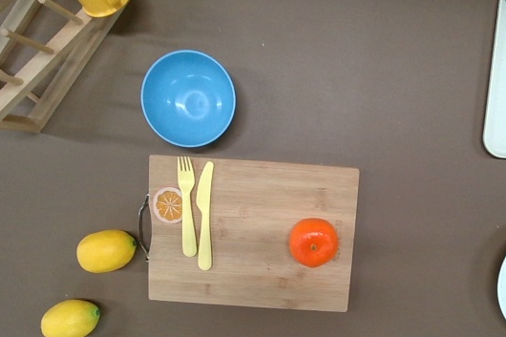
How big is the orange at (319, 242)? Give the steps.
Physical size ~ 7.2 cm
Opposite edges: (289, 242), (338, 242)
Apparent size = 338 - 289 = 49 px
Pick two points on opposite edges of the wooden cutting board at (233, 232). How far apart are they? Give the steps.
Physical size ~ 32.2 cm
Opposite edges: (151, 227), (353, 240)
Apparent size = sqrt((353 - 151)**2 + (240 - 227)**2) = 202 px
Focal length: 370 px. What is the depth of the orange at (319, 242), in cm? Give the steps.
Distance from the camera = focal length * physical size / apparent size = 370 * 7.2 / 49 = 54.4 cm
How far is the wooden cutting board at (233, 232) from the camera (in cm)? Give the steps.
Distance from the camera = focal length * physical size / apparent size = 370 * 32.2 / 202 = 59.0 cm
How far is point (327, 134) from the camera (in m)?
0.58
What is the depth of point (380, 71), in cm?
56.9
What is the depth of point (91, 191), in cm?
58.7
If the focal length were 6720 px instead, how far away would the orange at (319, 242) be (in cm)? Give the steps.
Distance from the camera = focal length * physical size / apparent size = 6720 * 7.2 / 49 = 987.4 cm
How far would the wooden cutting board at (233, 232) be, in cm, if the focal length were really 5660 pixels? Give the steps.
Distance from the camera = focal length * physical size / apparent size = 5660 * 32.2 / 202 = 902.2 cm
